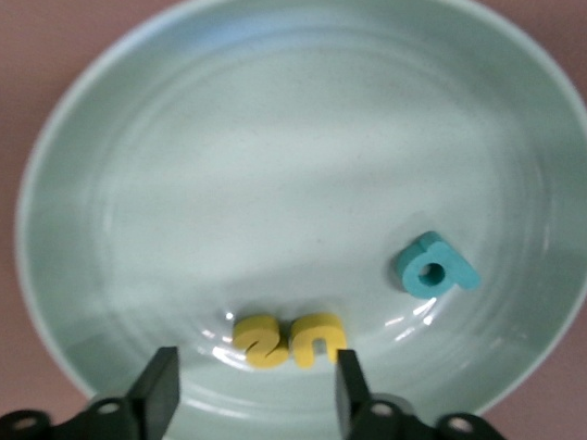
Question: Compute the depth of the yellow letters @ (304, 343) in camera coordinates. Tell me briefly.
Answer: Approximately 179 mm.

Question: Give me the range from the camera to pixel (284, 235). Tell me briefly.
Answer: The depth is 163 mm.

Question: Distance from the yellow letters @ (304, 343) to pixel (47, 356)? Tell me briefly.
Answer: About 116 mm, straight-line.

Question: Compute the norm of the vector from pixel (10, 368) to pixel (267, 162). Tell me briefly.
Answer: Looks like 154 mm.

Question: With pixel (267, 162) as zero, what's the depth of pixel (252, 317)? Tell me briefly.
Answer: Just about 31 mm.

